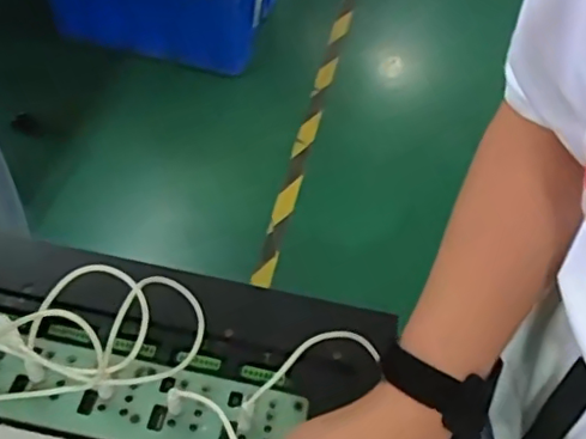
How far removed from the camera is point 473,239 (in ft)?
1.272

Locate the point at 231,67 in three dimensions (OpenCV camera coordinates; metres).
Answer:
(-0.173, -0.436, 1.873)

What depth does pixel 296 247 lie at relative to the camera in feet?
4.869

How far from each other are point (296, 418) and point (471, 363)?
15.4cm

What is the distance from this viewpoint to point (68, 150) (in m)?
1.739

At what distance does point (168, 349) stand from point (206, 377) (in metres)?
0.040

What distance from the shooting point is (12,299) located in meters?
0.531

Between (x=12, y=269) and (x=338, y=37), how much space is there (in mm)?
1549

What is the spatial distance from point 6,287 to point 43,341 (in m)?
0.068

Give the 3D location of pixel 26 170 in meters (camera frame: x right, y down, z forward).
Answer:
(-0.668, -0.128, 1.695)

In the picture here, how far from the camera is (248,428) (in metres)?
0.479

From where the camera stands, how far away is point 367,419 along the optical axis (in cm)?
39.3

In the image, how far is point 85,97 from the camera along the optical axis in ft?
5.804

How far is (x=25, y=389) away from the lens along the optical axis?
1.584 feet

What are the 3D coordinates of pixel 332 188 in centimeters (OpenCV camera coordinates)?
(9.7, -7.9, 161.7)

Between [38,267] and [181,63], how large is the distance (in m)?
1.370

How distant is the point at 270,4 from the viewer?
6.201ft
